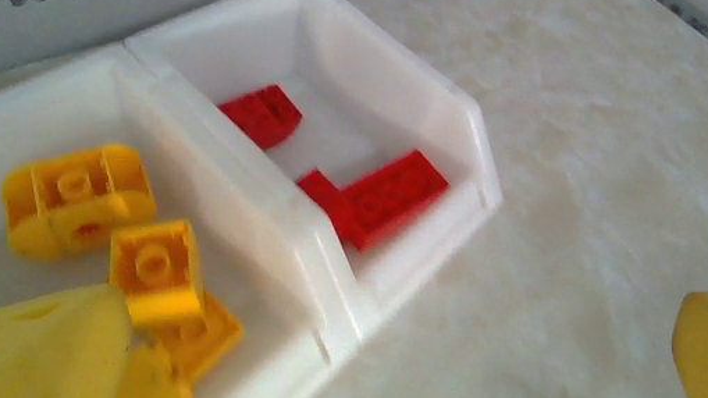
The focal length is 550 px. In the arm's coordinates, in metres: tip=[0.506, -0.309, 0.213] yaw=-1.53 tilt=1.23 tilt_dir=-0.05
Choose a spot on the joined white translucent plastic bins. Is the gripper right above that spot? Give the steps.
Joined white translucent plastic bins: pixel (441, 107)
Spot straight below the gripper: below the image
Error right in the image ≈ 0.050 m
Error up in the image ≈ 0.175 m
Image right, in the arm's axes = (cos(yaw), sin(yaw)) = (cos(-1.53), sin(-1.53)) = (0.041, -0.999)
Image up, in the arm's axes = (-sin(yaw), cos(yaw)) = (0.999, 0.041)
Move = error right × image right + error up × image up = 0.050 × (0.041, -0.999) + 0.175 × (0.999, 0.041) = (0.177, -0.043) m
Target = tip + move = (0.506, -0.309) + (0.177, -0.043) = (0.683, -0.352) m
Length of the move = √(0.177² + (-0.043)²) = 0.182 m
Lined up (within 0.02 m)? 0.182 ≥ 0.02, so no
